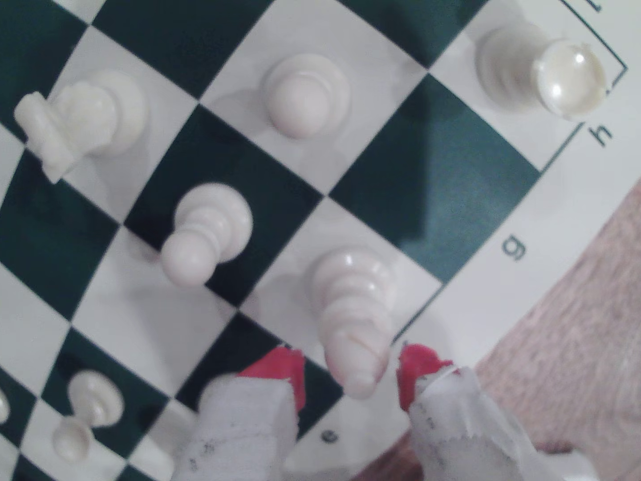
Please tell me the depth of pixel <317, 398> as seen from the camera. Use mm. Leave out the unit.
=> 148
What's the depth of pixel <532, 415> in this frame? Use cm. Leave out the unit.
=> 14.9
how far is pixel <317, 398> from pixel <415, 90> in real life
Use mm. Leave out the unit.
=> 86
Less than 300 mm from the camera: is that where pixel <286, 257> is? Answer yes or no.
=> yes
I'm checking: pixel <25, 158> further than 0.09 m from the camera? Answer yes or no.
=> yes
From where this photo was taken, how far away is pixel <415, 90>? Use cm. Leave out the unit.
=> 12.0
